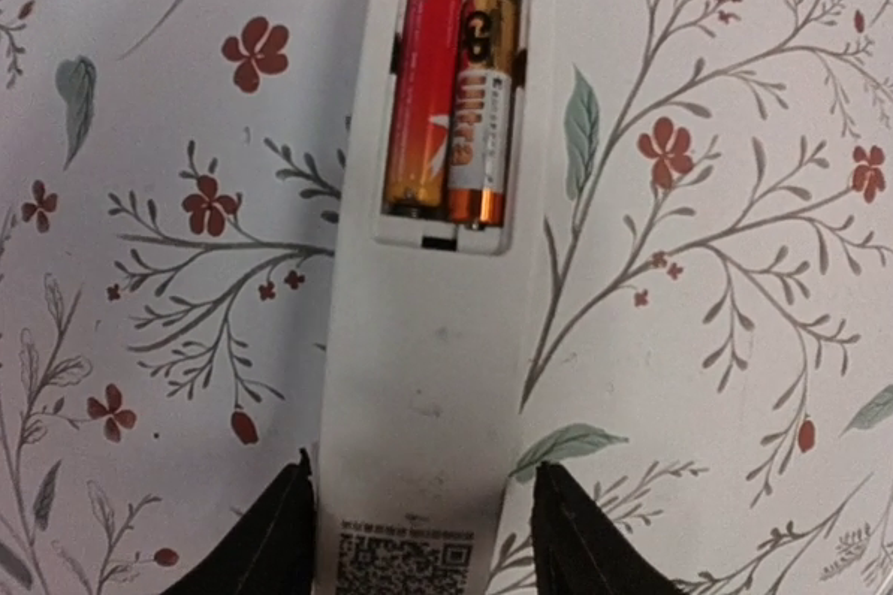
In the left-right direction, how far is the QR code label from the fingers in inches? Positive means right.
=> -0.4
